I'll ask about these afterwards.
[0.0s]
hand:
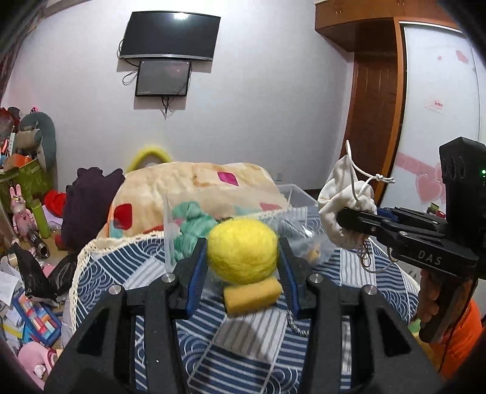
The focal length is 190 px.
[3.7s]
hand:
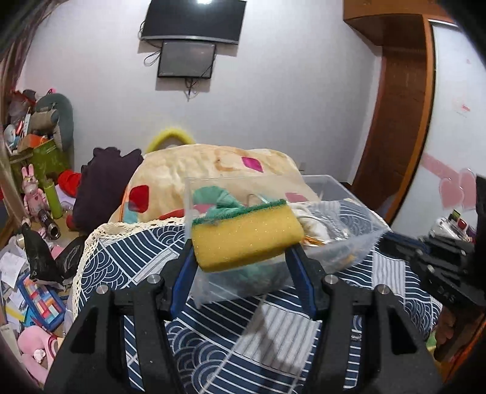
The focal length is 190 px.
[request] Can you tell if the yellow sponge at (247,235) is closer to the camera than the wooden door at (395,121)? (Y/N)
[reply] Y
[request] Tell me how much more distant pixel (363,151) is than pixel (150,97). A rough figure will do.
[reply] By about 829 millimeters.
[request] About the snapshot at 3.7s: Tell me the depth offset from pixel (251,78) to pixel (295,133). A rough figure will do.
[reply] My estimate is 383 millimeters.
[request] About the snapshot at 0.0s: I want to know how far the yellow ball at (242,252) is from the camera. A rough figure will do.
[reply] Roughly 99 millimeters from the viewpoint.
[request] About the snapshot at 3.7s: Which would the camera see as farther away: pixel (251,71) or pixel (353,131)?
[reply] Pixel (353,131), by depth.
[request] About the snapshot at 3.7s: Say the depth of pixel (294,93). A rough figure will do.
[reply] Approximately 1436 millimeters.
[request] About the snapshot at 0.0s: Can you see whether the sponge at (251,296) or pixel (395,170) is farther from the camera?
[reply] Pixel (395,170) is more distant.
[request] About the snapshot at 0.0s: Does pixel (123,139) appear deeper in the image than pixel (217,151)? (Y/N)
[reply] N
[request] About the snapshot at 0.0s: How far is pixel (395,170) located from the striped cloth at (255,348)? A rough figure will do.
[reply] 1434 millimeters
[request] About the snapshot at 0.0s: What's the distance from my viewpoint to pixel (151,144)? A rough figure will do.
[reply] It's about 1310 millimeters away.
